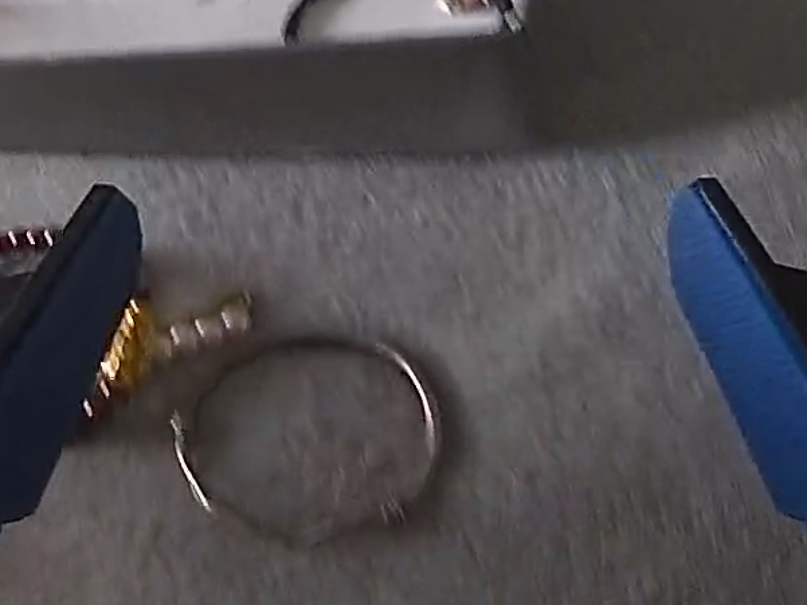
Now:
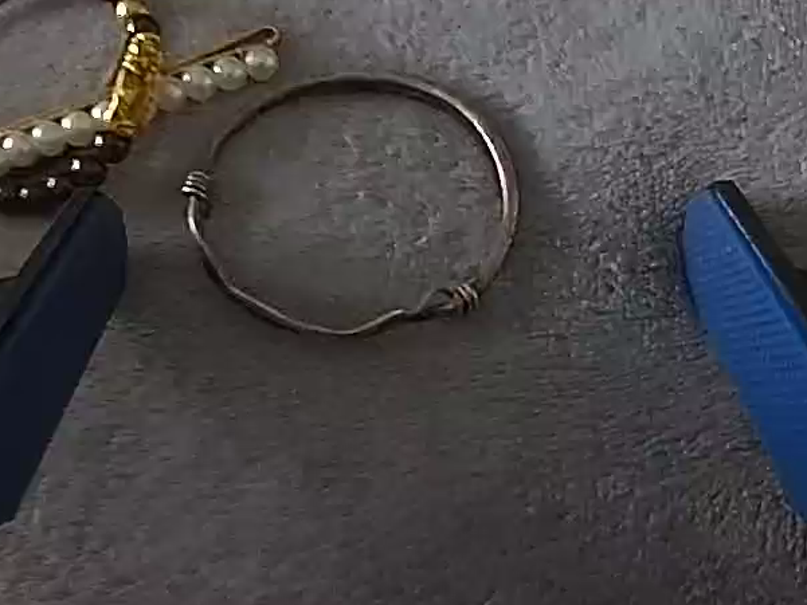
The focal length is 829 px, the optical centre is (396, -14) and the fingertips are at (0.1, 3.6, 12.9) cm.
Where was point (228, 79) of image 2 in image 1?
[210, 338]
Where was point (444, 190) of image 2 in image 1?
[380, 426]
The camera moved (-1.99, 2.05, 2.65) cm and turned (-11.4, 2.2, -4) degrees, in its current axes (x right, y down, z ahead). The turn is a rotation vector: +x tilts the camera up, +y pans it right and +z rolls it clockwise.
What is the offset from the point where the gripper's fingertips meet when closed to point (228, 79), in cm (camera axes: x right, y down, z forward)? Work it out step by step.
In image 1: (210, 338)
Lens distortion: too large to triangulate
Depth ≈ 13.6 cm
Right of the camera = (x - centre x) * depth / focal length = (228 - 396) * 13.6 / 829 = -2.8 cm
Down from the camera = (y - centre y) * depth / focal length = (79 - (-14)) * 13.6 / 829 = 1.5 cm
Offset = (right, down, depth) - fingertips = (-2.8, 1.5, 13.6) - (0.1, 3.6, 12.9) = (-2.9, -2.1, 0.7) cm
Would closing now pinch that exact spot? no
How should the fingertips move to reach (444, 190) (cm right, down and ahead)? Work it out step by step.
In image 1: (380, 426)
Lens distortion: noticeable, but triangulation still works here
With the camera's turn undone = (380, 426) rotated by (11.4, -2.2, 4) degrees = (328, 230)
Shift in x = 328 - 444 = -116 px
Pixels from centre = 328 - 396 = -68 px
Depth = (focal length * move right - pixels from centre * move ahead) / shift = (829 * (-1.99) - (-68) * 2.65) / (-116) = (-1649.71 - (-180.2)) / (-116) = -1469.51 / (-116) = 12.7 cm
Right of the camera = (x - centre x) * depth / focal length = (444 - 396) * 12.7 / 829 = 0.7 cm
Down from the camera = (y - centre y) * depth / focal length = (190 - (-14)) * 12.7 / 829 = 3.1 cm
Offset = (right, down, depth) - fingertips = (0.7, 3.1, 12.7) - (0.1, 3.6, 12.9) = (0.6, -0.5, -0.2) cm
Would closing now pinch that exact spot? yes
